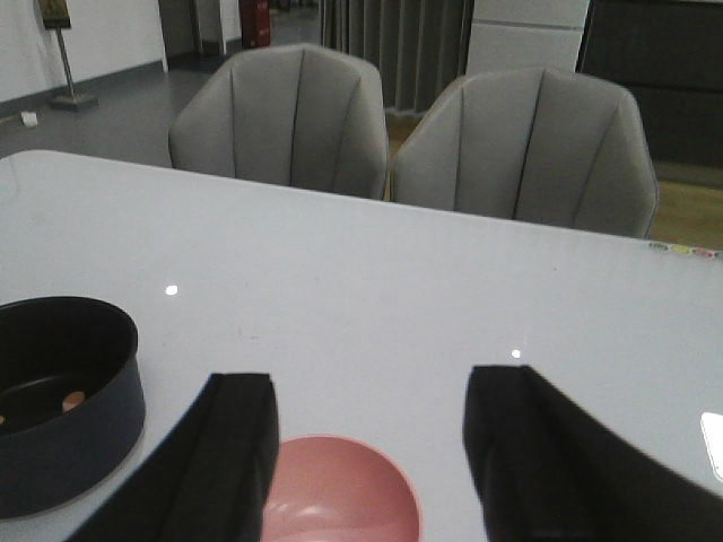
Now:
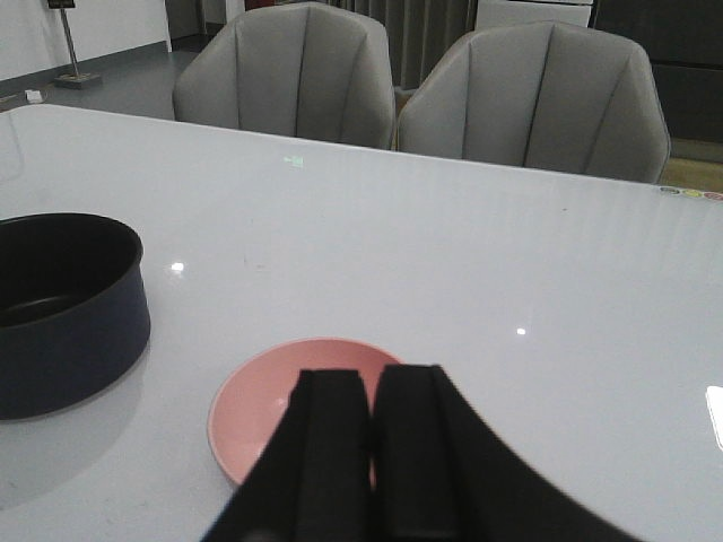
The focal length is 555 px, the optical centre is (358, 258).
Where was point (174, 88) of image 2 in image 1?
[170, 130]
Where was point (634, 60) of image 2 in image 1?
[623, 107]
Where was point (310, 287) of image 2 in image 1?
[303, 360]
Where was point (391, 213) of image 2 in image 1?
[384, 274]
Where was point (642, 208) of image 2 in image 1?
[631, 266]
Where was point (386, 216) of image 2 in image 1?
[380, 276]
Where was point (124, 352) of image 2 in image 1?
[119, 445]
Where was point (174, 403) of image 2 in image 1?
hidden
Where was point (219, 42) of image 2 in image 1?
[215, 84]
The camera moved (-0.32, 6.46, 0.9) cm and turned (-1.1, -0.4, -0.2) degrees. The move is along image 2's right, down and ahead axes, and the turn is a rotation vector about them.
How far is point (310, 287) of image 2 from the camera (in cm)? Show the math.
Same point in image 1: (303, 360)
Lens distortion: small
Without the rotation = (303, 360) rotated by (1.1, 0.4, 0.2) degrees = (307, 349)
Shift in y = 349 - 287 = 62 px
Pixels from centre = 349 - 258 = 91 px
Depth = (focal length * move down - pixels from centre * move ahead) / shift = (555 * 6.46 - 91 * 0.9) / 62 = (3585.3 - 81.9) / 62 = 3503.4 / 62 = 56.5 cm
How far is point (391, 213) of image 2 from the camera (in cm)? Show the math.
Same point in image 1: (384, 274)
Lens distortion: small
Without the rotation = (384, 274) rotated by (1.1, 0.4, 0.2) degrees = (388, 263)
Shift in y = 263 - 213 = 50 px
Pixels from centre = 263 - 258 = 5 px
Depth = (focal length * move down - pixels from centre * move ahead) / shift = (555 * 6.46 - 5 * 0.9) / 50 = (3585.3 - 4.5) / 50 = 3580.8 / 50 = 71.6 cm
